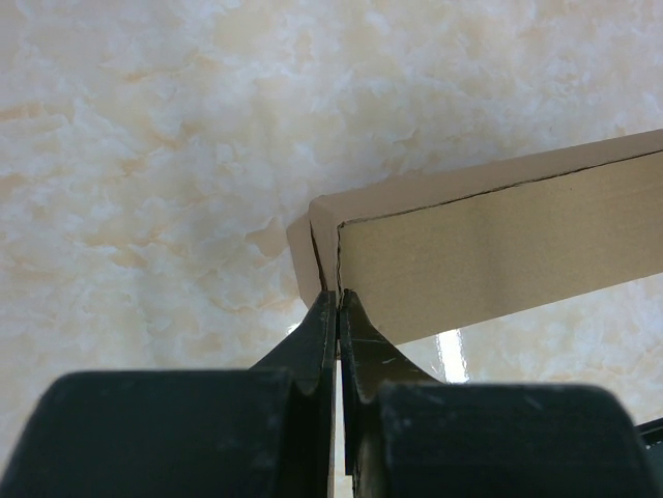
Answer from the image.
To reach the cardboard @ <442, 251>, the hand has to go right.
Counting only the direction the gripper points, the cardboard @ <442, 251> is ahead of the jaw tips by 0.025 metres.
